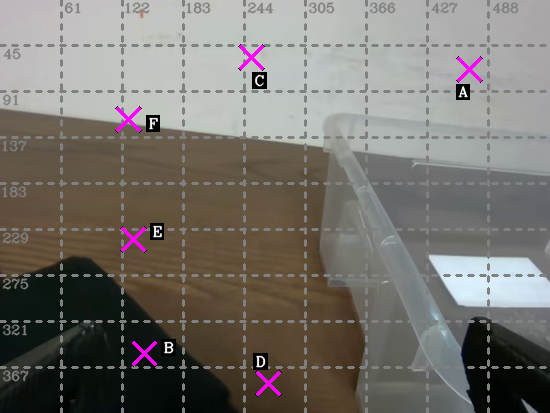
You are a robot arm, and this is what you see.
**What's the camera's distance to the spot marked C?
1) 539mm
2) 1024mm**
1

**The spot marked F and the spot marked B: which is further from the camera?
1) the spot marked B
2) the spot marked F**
2

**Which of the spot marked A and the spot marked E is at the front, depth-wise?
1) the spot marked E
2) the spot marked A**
1

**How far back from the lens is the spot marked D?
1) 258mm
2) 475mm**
1

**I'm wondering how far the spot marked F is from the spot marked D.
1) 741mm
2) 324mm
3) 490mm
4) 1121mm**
3

